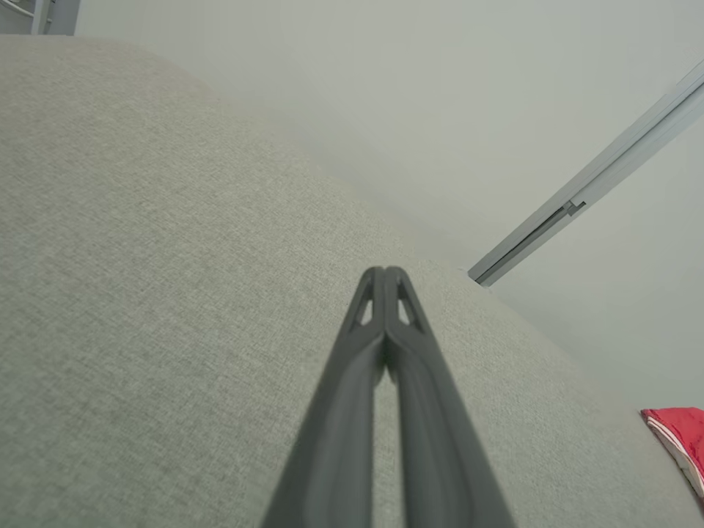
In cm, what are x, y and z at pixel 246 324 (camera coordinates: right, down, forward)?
(-6.1, 3.5, 22.1)

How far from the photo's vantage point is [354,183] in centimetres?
75.2

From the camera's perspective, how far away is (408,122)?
0.66 metres

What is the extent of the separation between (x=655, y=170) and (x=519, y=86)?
0.29m

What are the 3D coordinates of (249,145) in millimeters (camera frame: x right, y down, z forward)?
(-104, -122, 377)

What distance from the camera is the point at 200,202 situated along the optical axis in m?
0.27

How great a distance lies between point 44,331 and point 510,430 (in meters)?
0.30

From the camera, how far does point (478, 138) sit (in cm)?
63.7

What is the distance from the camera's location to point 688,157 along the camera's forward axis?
0.55 metres

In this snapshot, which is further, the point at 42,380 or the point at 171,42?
the point at 171,42

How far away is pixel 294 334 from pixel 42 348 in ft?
0.39

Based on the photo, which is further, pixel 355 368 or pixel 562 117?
pixel 562 117

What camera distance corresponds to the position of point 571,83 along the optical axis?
21.70 inches

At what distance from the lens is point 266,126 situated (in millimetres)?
442

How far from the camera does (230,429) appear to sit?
0.588ft

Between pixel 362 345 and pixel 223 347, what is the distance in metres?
0.15

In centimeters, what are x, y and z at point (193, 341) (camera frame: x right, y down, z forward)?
(-8.2, 4.0, 19.8)

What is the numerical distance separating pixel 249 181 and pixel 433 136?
17.58 inches

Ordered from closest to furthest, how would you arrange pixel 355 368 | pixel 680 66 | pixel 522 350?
pixel 355 368
pixel 522 350
pixel 680 66

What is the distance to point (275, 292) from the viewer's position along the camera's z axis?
250 mm

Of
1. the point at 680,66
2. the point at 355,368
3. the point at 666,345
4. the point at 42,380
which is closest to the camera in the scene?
the point at 355,368

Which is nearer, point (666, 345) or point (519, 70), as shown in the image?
point (519, 70)

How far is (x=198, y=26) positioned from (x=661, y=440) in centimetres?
105.3
